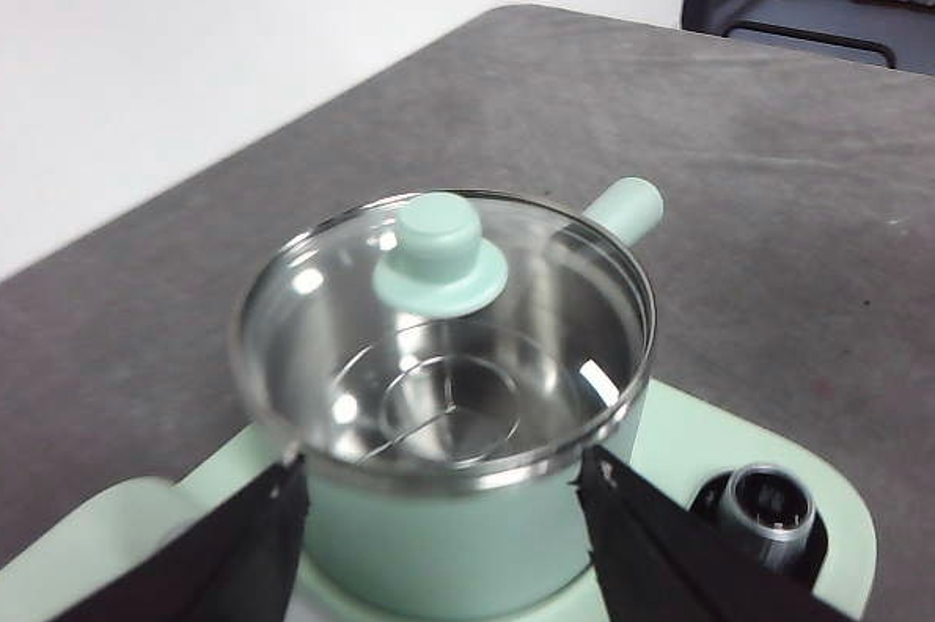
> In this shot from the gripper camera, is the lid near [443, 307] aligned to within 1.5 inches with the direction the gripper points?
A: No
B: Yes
B: Yes
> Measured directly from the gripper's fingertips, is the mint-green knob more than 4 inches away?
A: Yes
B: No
A: Yes
